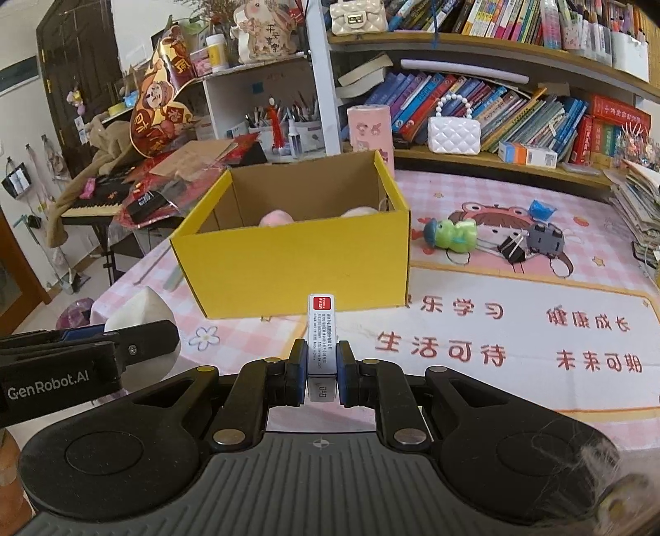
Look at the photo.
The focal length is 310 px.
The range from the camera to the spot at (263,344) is 0.319 meters.
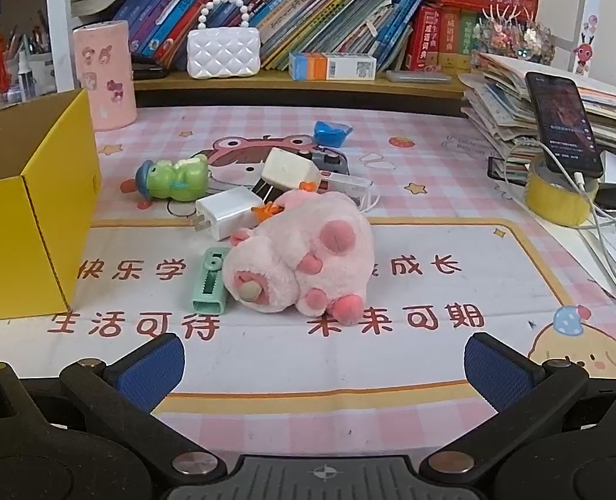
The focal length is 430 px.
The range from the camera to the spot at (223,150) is 0.548 meters.
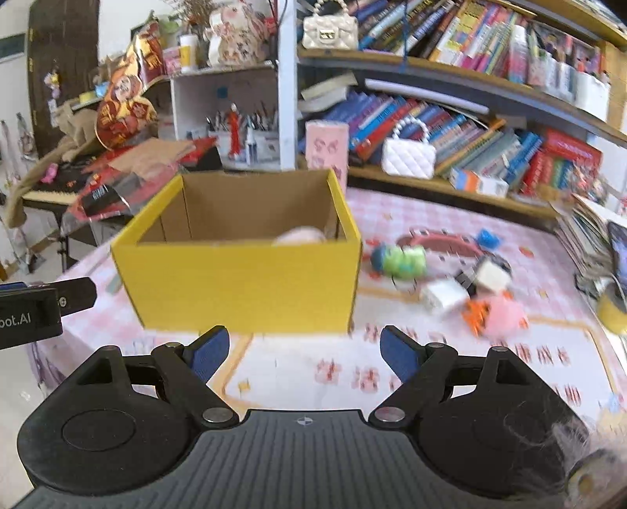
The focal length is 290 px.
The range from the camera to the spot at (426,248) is 0.462 meters.
